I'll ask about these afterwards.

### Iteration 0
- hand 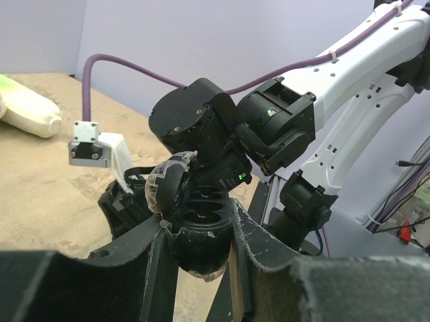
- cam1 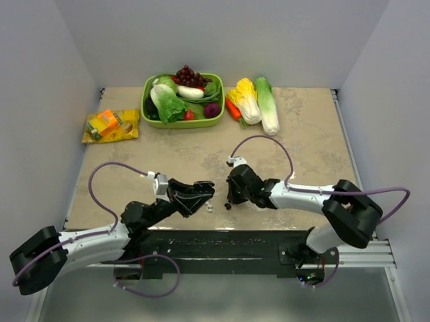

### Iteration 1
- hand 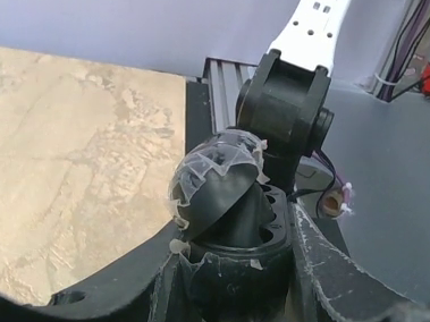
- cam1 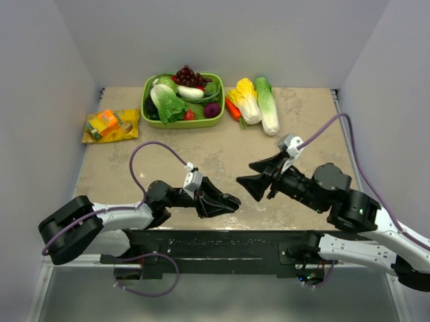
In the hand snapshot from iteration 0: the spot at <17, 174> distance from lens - 40.0 centimeters.
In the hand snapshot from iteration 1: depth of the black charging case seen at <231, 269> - 9.6 centimeters.
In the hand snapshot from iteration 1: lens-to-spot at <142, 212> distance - 44.4 centimeters.
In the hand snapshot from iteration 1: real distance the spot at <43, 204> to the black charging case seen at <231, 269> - 37.1 centimeters.
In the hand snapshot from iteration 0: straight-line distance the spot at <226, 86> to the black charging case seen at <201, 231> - 68.4 centimeters.
